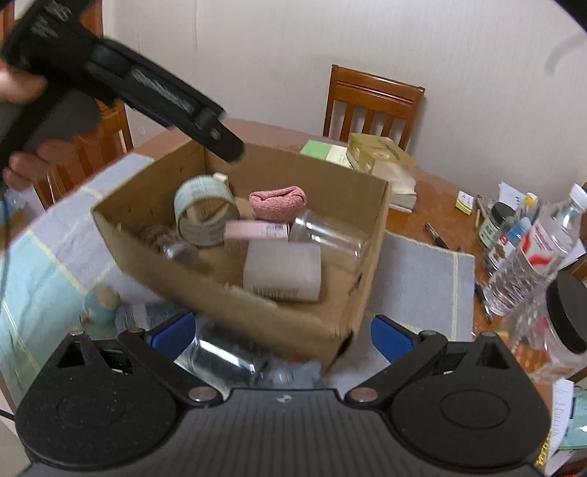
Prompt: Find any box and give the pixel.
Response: (294, 323)

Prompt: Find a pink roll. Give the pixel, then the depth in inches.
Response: (278, 203), 12.9 inches

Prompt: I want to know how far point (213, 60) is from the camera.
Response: 45.2 inches.

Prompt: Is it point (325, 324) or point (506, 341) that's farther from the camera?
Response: Point (506, 341).

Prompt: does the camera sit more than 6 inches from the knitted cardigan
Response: Not found.

